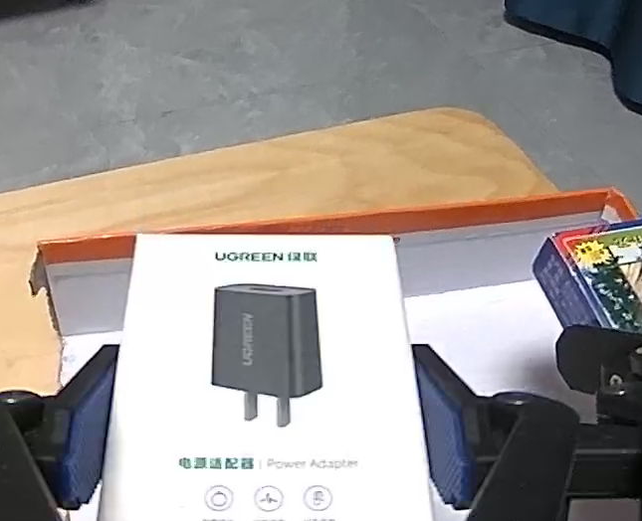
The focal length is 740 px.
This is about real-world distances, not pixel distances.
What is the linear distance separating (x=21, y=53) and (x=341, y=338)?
1.082 meters

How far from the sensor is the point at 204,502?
11.6 cm

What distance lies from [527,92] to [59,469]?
1.143 metres

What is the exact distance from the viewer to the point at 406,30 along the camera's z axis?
4.052 feet

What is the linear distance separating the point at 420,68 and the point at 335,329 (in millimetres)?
1066

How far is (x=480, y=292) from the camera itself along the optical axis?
291mm

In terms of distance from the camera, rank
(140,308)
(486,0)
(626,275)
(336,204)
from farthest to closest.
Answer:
1. (486,0)
2. (336,204)
3. (626,275)
4. (140,308)

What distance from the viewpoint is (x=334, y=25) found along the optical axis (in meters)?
1.217

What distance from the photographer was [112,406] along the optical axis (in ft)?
0.414

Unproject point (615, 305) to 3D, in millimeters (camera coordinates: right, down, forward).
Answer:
(83, 14, 198)

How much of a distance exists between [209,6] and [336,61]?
26.1cm

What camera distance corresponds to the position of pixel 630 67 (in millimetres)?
1128

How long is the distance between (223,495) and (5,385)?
0.164m

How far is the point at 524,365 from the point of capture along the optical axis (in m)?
0.262

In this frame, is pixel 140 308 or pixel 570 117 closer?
pixel 140 308

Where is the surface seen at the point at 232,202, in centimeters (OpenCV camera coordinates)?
(-4.0, -2.6, 33.2)

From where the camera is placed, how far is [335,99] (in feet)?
3.470

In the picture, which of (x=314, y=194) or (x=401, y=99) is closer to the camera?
(x=314, y=194)

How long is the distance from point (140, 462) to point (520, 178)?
0.294 meters

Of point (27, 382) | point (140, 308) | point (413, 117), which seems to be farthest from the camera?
point (413, 117)

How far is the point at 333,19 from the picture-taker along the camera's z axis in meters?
1.231

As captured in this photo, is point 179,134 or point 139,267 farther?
point 179,134

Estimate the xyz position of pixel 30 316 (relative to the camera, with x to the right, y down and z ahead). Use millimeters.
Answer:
(-111, 23, 271)
